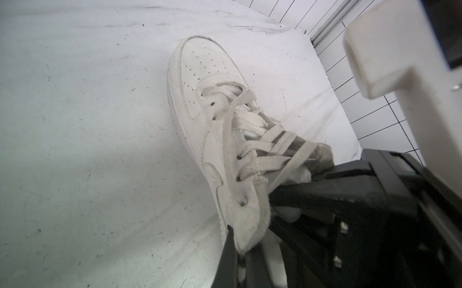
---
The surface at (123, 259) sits 15.1 cm from the camera.
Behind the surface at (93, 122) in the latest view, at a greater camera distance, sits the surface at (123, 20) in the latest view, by 5.9 cm.
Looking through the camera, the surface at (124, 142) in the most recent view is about 18.3 cm away.
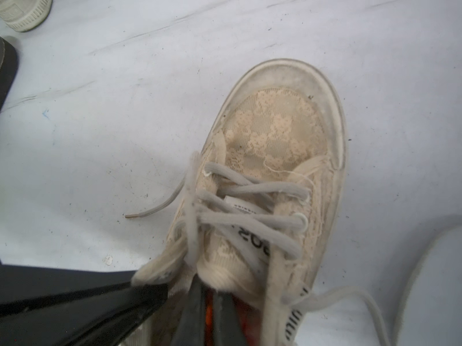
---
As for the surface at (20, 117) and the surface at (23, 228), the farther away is the surface at (20, 117).
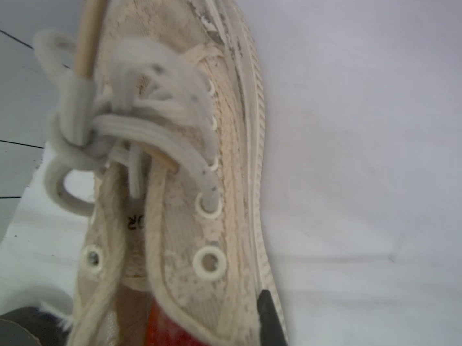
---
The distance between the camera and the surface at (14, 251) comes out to 18.4 cm.
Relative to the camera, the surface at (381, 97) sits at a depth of 11.7 cm.
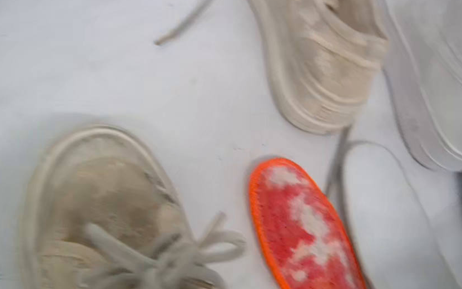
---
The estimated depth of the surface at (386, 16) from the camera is 39.4 cm.
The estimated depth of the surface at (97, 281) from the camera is 17.6 cm.
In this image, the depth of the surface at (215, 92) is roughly 31.3 cm.
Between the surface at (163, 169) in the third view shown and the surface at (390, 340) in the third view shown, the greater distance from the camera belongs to the surface at (390, 340) in the third view shown.
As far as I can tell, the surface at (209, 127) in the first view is 11.9 cm from the camera.
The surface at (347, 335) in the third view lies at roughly 11.4 cm from the camera.
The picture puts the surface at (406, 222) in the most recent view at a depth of 31.3 cm.
